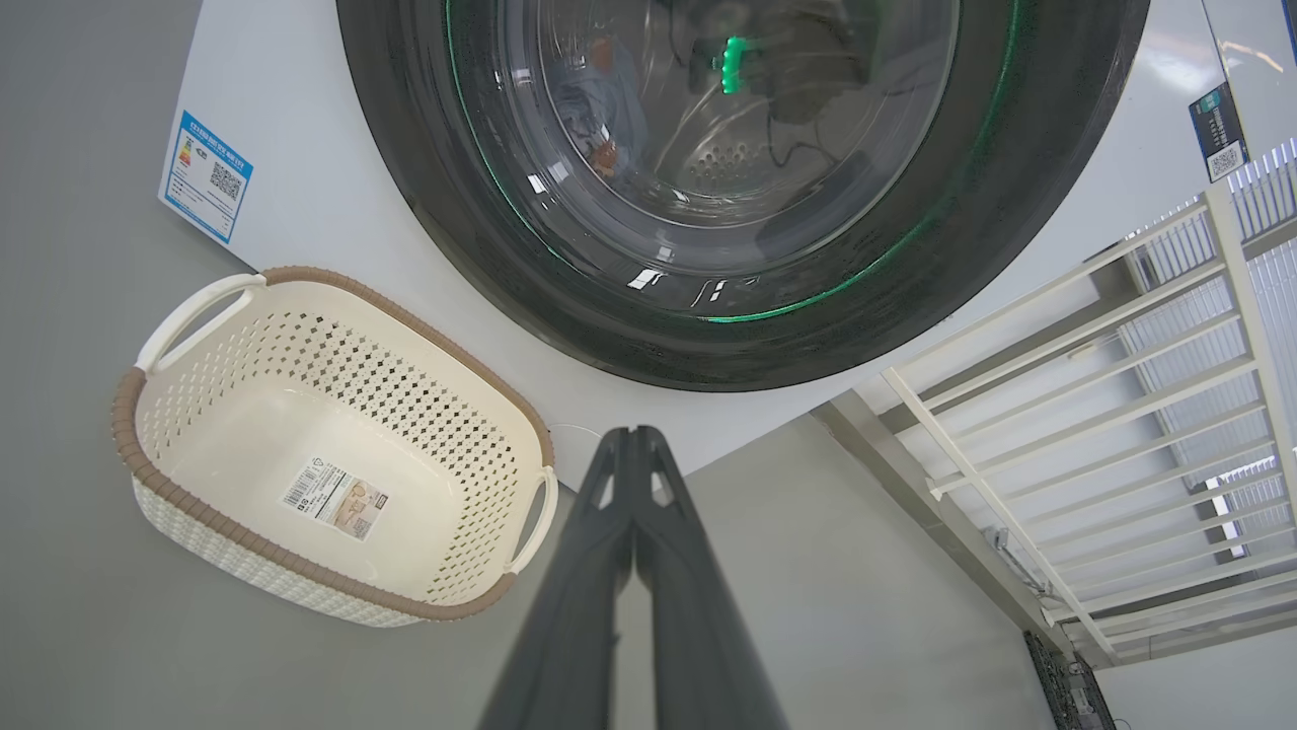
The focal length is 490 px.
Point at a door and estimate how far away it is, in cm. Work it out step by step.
Pixel: (912, 254)
Endpoints: (403, 196), (1065, 196)
Size in the image = 1065 - 403 = 662 px
Actual size: about 43.7 cm
Distance from the camera = focal length * actual size / size in the image = 490 * 43.7 / 662 = 32.3 cm
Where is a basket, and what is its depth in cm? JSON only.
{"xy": [405, 324], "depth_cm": 43.9}
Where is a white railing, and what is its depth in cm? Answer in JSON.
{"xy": [1151, 402], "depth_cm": 126.0}
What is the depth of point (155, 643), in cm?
30.9
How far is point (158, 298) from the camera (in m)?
0.417
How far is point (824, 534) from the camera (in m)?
1.085
